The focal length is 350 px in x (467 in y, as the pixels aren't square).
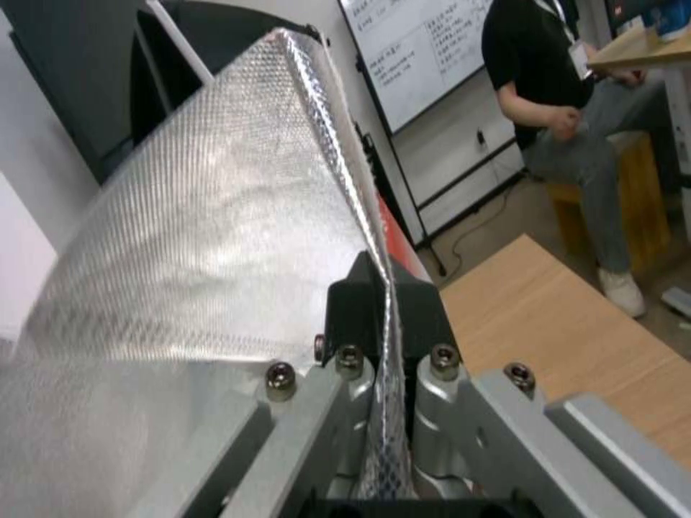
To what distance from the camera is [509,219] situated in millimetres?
2383

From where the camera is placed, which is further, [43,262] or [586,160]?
[586,160]

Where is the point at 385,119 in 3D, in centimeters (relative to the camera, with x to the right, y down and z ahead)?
(24.6, -69.4, 230.3)

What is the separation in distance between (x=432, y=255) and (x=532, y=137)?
113.8cm

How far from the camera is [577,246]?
1729 millimetres

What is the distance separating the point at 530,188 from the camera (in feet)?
8.274

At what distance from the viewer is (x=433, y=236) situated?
278.0 cm

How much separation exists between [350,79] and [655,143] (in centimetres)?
164.6

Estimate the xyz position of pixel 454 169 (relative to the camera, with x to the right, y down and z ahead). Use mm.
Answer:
(815, -519, 2679)

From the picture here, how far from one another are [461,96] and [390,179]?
68.0 centimetres

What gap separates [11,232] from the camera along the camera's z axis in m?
0.714

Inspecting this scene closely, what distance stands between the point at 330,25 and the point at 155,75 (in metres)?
1.570

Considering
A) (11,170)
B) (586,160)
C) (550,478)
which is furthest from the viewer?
(586,160)

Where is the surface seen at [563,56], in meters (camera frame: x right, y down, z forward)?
(0.860, -0.609, 1.385)

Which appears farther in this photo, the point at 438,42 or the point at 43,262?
the point at 438,42

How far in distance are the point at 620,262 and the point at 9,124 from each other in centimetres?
188.5

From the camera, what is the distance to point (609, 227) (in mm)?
1296

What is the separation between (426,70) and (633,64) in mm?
1449

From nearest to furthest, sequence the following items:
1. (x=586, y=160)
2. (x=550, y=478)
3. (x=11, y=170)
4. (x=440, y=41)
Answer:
1. (x=550, y=478)
2. (x=11, y=170)
3. (x=586, y=160)
4. (x=440, y=41)

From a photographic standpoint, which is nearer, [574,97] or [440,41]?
[574,97]

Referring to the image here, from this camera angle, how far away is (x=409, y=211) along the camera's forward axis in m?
2.681

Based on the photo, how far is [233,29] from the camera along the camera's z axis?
103.5cm

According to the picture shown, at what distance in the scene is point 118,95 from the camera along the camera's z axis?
81.8 centimetres
